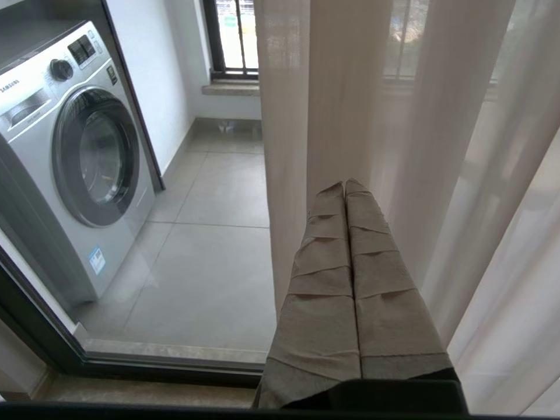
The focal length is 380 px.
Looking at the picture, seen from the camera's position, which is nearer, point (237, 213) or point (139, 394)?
point (139, 394)

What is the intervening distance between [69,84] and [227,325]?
0.886 meters

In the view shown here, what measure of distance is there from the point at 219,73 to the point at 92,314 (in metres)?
1.246

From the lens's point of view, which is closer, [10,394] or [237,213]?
[10,394]

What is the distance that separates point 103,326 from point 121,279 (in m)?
0.181

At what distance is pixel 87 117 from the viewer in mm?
1211

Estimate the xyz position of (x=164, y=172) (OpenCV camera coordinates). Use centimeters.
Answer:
(-51.4, -16.6, 176.2)

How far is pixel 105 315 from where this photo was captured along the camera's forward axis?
1382 mm

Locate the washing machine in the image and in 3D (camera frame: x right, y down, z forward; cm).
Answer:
[60,151], at (-61.4, -16.5, 111.9)

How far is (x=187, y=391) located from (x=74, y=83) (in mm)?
967

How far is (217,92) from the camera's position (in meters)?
1.928

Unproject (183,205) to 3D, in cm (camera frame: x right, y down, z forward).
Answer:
(-41.5, -2.0, 169.8)

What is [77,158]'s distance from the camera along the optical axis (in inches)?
46.63

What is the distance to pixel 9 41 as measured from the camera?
1092 millimetres

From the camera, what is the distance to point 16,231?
3.722 ft

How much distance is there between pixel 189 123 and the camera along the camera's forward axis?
1996 mm

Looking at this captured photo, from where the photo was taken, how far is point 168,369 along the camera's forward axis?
44.64 inches

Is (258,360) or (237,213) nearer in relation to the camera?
(258,360)
